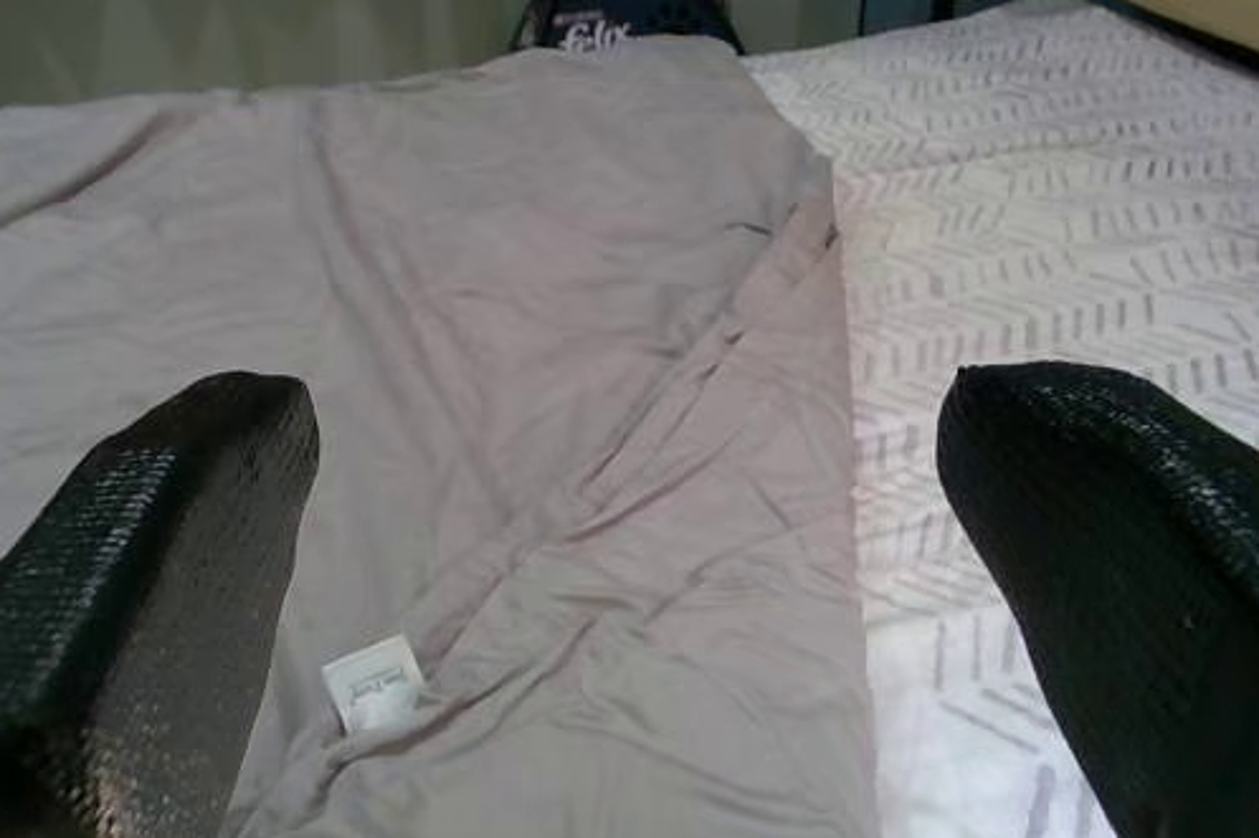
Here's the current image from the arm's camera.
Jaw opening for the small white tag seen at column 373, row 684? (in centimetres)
A grasp on the small white tag seen at column 373, row 684 requires a jaw opening of about 3.6 cm.
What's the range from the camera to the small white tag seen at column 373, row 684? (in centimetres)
The small white tag seen at column 373, row 684 sits 40.4 cm from the camera.
